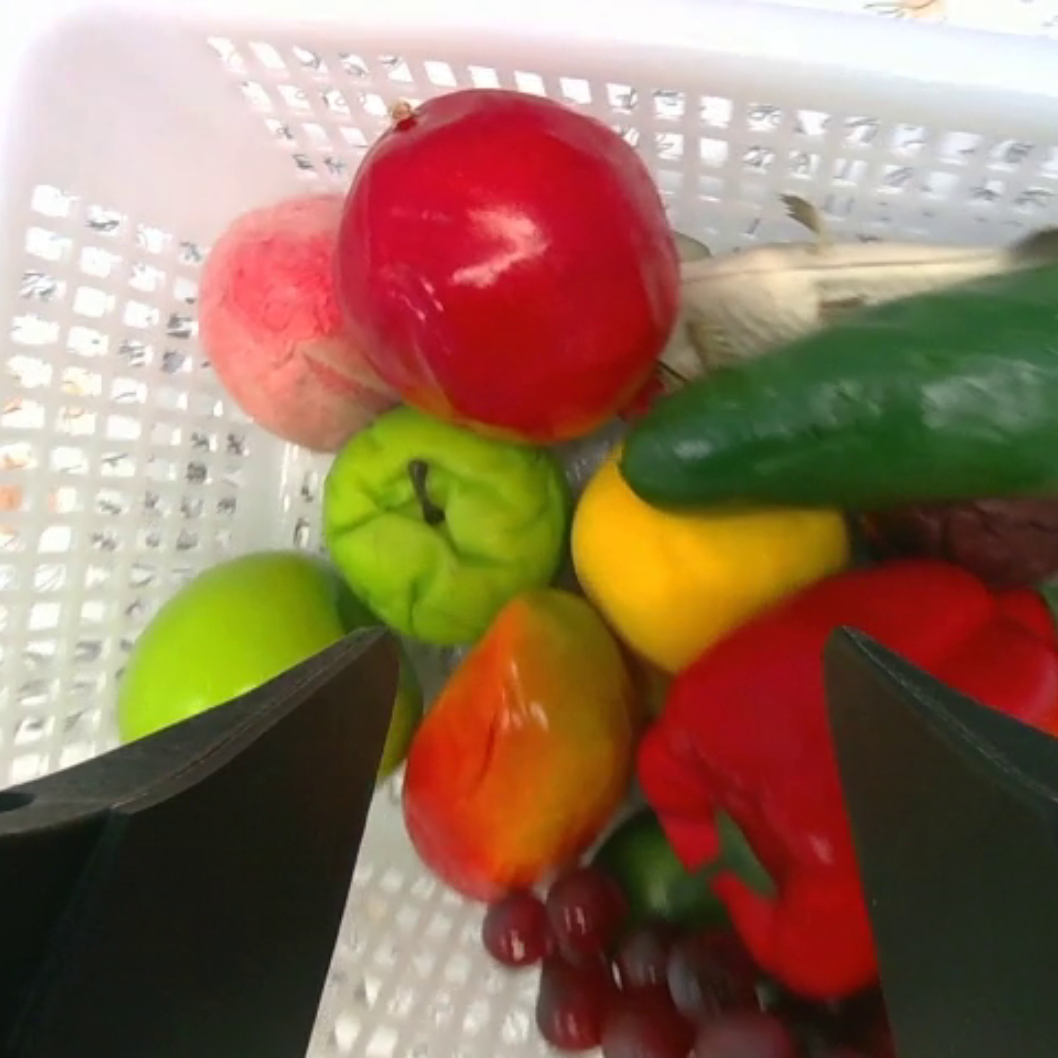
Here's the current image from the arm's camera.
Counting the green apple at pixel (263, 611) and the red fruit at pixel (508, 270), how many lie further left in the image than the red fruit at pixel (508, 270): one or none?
one
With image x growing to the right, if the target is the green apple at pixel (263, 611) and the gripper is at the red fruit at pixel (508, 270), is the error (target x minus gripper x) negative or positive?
negative
